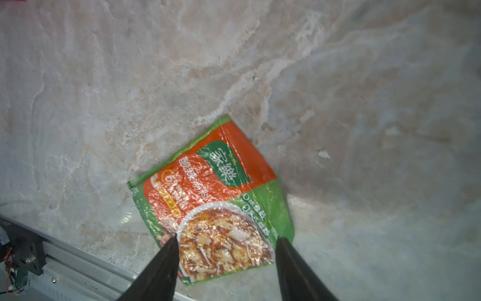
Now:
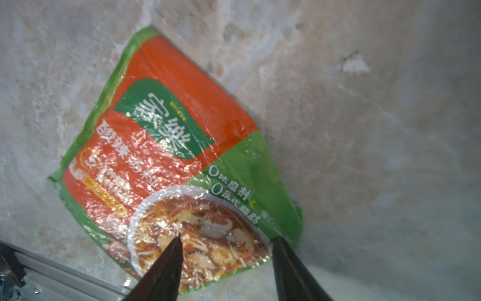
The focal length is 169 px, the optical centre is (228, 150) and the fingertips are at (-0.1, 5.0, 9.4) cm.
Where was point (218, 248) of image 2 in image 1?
[238, 248]
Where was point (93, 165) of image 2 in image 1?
[169, 181]
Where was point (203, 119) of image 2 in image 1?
[246, 167]
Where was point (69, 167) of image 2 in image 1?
[150, 179]
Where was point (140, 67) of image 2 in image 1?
[217, 134]
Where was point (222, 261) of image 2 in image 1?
[239, 258]
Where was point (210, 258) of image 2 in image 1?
[231, 254]
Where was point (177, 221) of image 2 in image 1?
[213, 225]
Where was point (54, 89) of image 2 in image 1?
[145, 129]
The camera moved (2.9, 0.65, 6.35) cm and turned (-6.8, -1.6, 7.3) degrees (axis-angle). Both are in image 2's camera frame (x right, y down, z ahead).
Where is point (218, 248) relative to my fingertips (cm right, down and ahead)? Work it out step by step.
Same point in image 1: (238, 248)
Lens distortion: small
Corrected for the turn = (238, 248) rotated by (6.8, 1.6, -7.3) degrees = (252, 221)
Disparity in x = 252 − 218 = 34 px
Pixels from centre = 252 − 228 = 24 px
Depth = (focal length × move right − pixels from centre × move ahead) / disparity = (169 × 2.9 − 24 × 6.35) / 34 = (490.1 − 152.4) / 34 = 337.7 / 34 = 9.9 cm
Right of the camera ≈ -0.6 cm
Down from the camera ≈ 5.4 cm
Offset = (right, down, depth) − fingertips = (-0.6, 5.4, 9.9) − (-0.1, 5.0, 9.4) = (-0.5, 0.4, 0.5) cm
If I closed now, would that point be between the fingertips? yes
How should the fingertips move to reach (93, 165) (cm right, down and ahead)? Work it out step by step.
Same point in image 1: (169, 181)
Lens distortion: small
Corrected for the turn = (169, 181) rotated by (6.8, 1.6, -7.3) degrees = (178, 167)
Disparity in x = 178 − 93 = 85 px
Pixels from centre = 178 − 228 = -50 px
Depth = (focal length × move right − pixels from centre × move ahead) / disparity = (169 × 2.9 − (-50) × 6.35) / 85 = (490.1 − (-317.5)) / 85 = 807.6 / 85 = 9.5 cm
Right of the camera = (x − centre x) × depth / focal length = (93 − 228) × 9.5 / 169 = -7.6 cm
Down from the camera = (y − centre y) × depth / focal length = (165 − 150) × 9.5 / 169 = 0.8 cm
Offset = (right, down, depth) − fingertips = (-7.6, 0.8, 9.5) − (-0.1, 5.0, 9.4) = (-7.5, -4.2, 0.1) cm
If I closed now, would that point be between the fingertips? no
